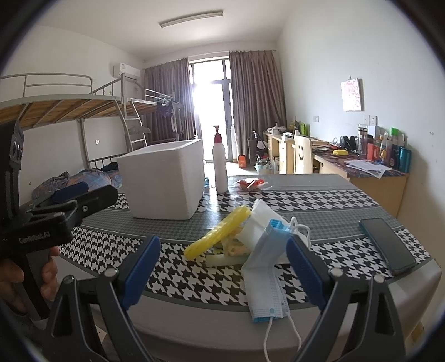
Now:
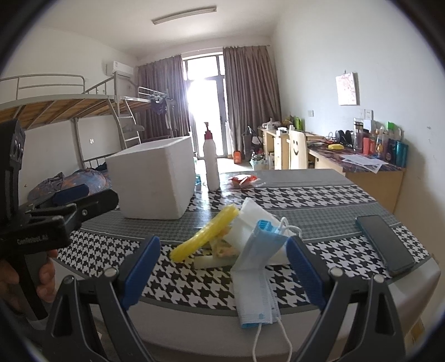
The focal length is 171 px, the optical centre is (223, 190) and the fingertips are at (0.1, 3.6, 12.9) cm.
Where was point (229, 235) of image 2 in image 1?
[240, 234]
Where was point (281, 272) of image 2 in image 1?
[289, 270]
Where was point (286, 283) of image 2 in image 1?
[294, 280]
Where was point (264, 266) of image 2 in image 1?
[273, 264]
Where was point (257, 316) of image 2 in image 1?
[268, 310]
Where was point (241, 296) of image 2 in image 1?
[252, 293]
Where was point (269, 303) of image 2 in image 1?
[279, 299]
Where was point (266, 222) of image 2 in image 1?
[278, 221]
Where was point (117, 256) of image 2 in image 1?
[127, 254]
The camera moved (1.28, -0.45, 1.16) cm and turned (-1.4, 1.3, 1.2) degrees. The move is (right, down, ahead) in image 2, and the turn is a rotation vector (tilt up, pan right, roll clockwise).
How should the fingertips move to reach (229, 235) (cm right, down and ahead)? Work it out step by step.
In image 1: (240, 234)
Lens distortion: small
Without the rotation = (240, 234) rotated by (1.4, -1.3, -1.2) degrees = (237, 229)
Disparity in x = 237 − 229 = 8 px, too small to triangulate
Depth by eye ≈ 21.0 cm
Right of the camera = (x − centre x) × depth / focal length = (229 − 223) × 21.0 / 171 = 0.7 cm
Down from the camera = (y − centre y) × depth / focal length = (235 − 190) × 21.0 / 171 = 5.5 cm
Offset = (right, down, depth) − fingertips = (0.7, 5.5, 21.0) − (0.1, 3.6, 12.9) = (0.6, 1.9, 8.1) cm
Between the fingers? no
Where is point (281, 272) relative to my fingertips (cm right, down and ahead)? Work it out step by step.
In image 1: (289, 270)
Lens distortion: too large to triangulate
Depth by eye ≈ 20.7 cm
Right of the camera ≈ 8.1 cm
Down from the camera ≈ 11.4 cm
Offset = (right, down, depth) − fingertips = (8.1, 11.4, 20.7) − (0.1, 3.6, 12.9) = (8.0, 7.8, 7.8) cm
Between the fingers? no
